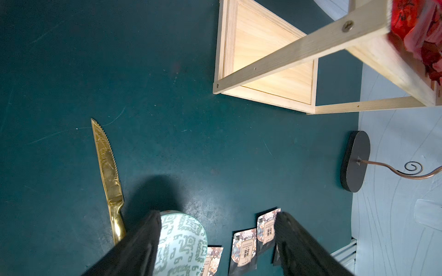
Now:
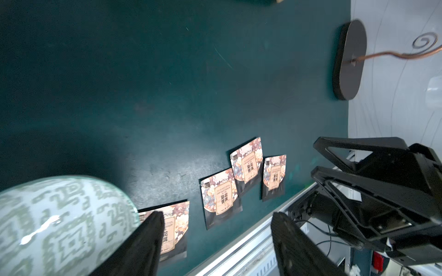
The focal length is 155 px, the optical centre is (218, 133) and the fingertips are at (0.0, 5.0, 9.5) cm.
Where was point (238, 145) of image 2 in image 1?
[264, 210]
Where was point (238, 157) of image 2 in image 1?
[262, 221]
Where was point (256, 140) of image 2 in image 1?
[277, 210]
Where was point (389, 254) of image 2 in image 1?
out of view
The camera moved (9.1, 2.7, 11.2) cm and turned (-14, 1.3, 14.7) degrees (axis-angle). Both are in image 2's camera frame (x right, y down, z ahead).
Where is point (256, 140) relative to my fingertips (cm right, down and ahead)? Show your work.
In image 1: (277, 210)
Lens distortion: small
Corrected for the turn = (277, 210) rotated by (14, -1.3, -14.7) degrees = (280, 152)
Disparity in x = 280 - 256 = 24 px
Pixels from centre = 280 - 218 = 62 px
Depth = (focal length · move right - pixels from centre · move ahead) / disparity = (155 · 9.1 - 62 · 11.2) / 24 = (1410.5 - 694.4) / 24 = 716.1 / 24 = 29.8 cm
Right of the camera = (x - centre x) · depth / focal length = (256 - 218) · 29.8 / 155 = 7.3 cm
Down from the camera = (y - centre y) · depth / focal length = (140 - 133) · 29.8 / 155 = 1.3 cm
Offset = (right, down, depth) - fingertips = (7.3, 1.3, 29.8) - (0.0, 5.0, 9.5) = (7.3, -3.7, 20.3) cm
Between the fingers? no
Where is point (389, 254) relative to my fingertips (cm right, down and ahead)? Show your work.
In image 1: out of view, so can't triangulate
Depth by eye ≈ 19.5 cm
Right of the camera ≈ 21.5 cm
Down from the camera ≈ 14.4 cm
Offset = (right, down, depth) - fingertips = (21.5, 14.4, 19.5) - (0.0, 5.0, 9.5) = (21.5, 9.4, 10.0) cm
Between the fingers? no
